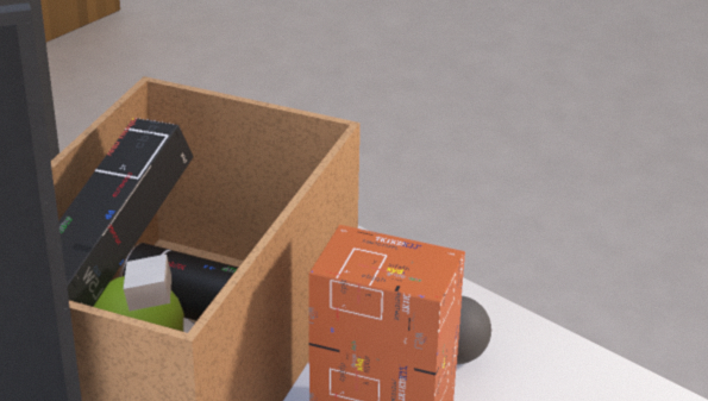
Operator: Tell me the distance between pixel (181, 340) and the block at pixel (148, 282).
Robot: 3.9 in
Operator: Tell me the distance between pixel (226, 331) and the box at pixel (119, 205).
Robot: 5.9 in
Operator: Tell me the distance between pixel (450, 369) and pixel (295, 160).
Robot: 9.5 in
